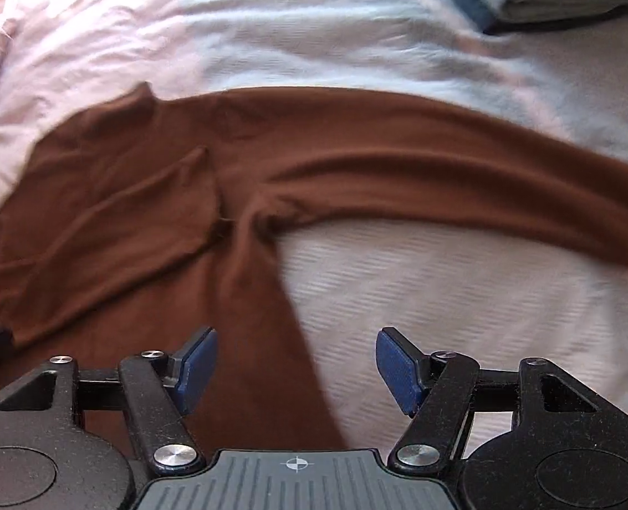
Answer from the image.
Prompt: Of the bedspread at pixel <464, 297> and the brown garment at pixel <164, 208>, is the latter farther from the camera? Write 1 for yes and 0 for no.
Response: 1

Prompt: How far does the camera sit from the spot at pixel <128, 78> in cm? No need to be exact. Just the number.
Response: 42

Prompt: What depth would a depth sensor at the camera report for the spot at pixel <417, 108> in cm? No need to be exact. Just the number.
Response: 32

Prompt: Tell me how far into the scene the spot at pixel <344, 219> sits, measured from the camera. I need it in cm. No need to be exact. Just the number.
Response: 31

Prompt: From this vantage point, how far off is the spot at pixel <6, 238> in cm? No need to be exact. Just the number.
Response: 38

